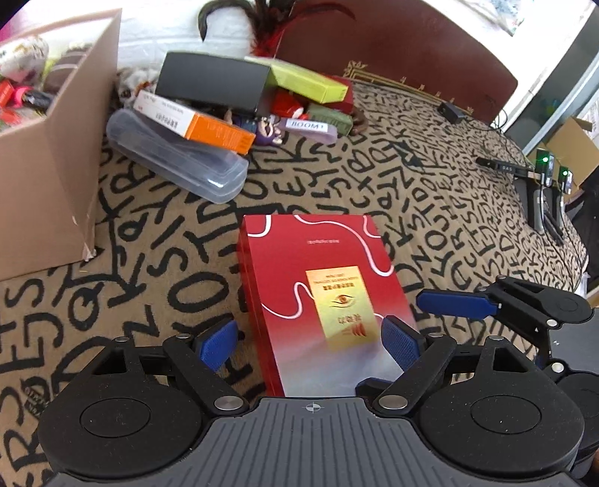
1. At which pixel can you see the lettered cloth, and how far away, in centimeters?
(430, 194), 35 centimetres
